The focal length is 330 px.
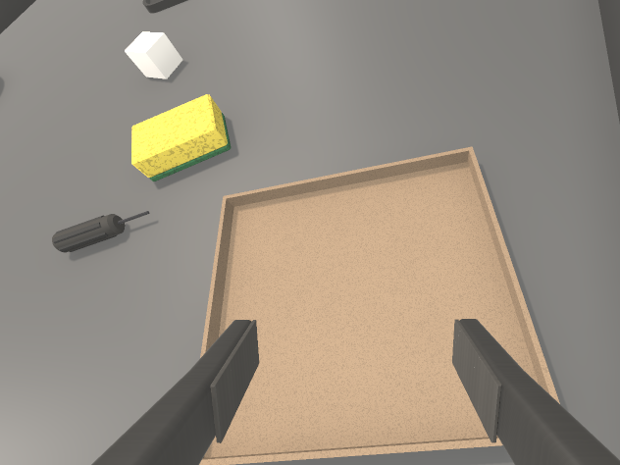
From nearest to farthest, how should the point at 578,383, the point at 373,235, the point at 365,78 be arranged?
the point at 578,383 → the point at 373,235 → the point at 365,78

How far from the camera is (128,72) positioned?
0.505m

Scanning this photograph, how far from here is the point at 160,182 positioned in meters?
0.367

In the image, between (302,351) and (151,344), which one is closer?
(302,351)

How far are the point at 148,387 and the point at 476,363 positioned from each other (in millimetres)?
247

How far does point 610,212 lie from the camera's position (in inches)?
8.09

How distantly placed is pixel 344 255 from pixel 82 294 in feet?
0.791

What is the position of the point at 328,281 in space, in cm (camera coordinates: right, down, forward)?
(1.5, 3.6, 24.9)

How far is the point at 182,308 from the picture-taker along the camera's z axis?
0.283m

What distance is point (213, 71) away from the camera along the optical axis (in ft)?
1.450

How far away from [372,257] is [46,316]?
0.964 feet

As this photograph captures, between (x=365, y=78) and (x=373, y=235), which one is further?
(x=365, y=78)

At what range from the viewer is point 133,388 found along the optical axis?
26.3 cm

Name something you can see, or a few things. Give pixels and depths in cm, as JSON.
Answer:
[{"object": "sponge", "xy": [180, 138], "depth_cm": 34.0}, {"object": "tray", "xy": [364, 309], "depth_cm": 22.9}, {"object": "block", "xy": [154, 55], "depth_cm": 44.2}, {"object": "screwdriver", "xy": [90, 232], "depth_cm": 33.4}]

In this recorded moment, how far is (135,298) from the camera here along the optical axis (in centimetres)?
30.4

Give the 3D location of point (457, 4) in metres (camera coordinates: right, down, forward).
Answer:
(0.170, -0.262, 0.361)

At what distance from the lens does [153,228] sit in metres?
0.338

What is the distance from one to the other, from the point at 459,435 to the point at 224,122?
354 millimetres
